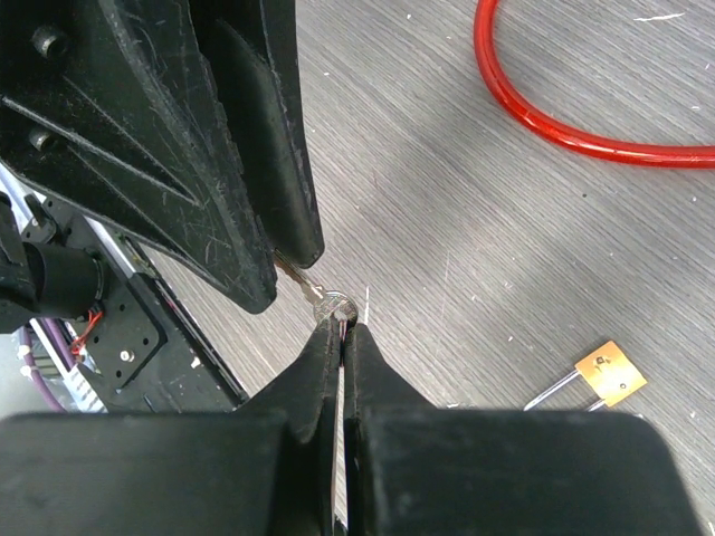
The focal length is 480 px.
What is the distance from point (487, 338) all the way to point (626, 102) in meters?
0.168

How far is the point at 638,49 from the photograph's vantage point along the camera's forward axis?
0.973 ft

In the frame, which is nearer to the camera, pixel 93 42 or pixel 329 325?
pixel 93 42

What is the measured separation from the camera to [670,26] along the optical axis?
292 millimetres

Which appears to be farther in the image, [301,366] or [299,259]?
[299,259]

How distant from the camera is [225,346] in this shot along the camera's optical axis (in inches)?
15.04

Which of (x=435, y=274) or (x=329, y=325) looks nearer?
(x=329, y=325)

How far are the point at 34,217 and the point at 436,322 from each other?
15.61 inches

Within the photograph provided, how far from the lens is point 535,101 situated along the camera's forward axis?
0.316 meters

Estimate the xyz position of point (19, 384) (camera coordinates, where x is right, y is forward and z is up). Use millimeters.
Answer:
(-329, 460, -114)

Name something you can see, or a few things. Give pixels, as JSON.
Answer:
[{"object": "small silver key", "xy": [330, 303]}]

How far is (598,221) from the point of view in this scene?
295 millimetres

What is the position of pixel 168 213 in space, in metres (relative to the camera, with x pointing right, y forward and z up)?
(-0.051, 0.129, 0.014)

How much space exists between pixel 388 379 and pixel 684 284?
25.5 cm

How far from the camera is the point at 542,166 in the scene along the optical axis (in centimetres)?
31.0

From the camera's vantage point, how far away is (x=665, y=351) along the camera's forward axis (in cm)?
27.6

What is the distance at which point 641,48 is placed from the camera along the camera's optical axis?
0.971 feet

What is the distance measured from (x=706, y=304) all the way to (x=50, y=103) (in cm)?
31.7
